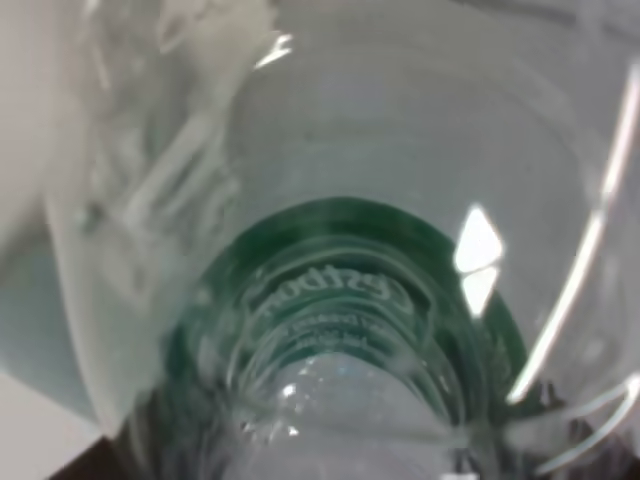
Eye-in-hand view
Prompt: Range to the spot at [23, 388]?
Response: 24.1 cm

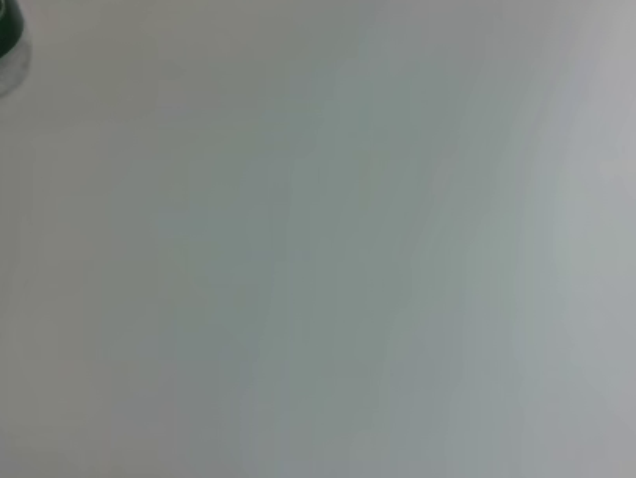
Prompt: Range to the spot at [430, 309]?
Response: 39.3 cm

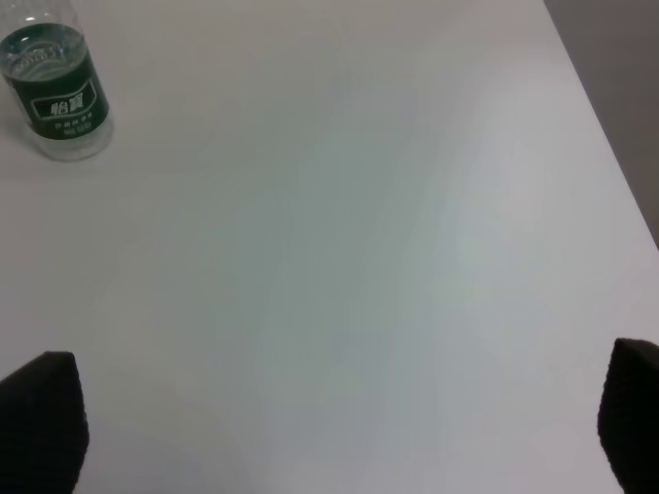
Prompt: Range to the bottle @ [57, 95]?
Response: 41.4 cm

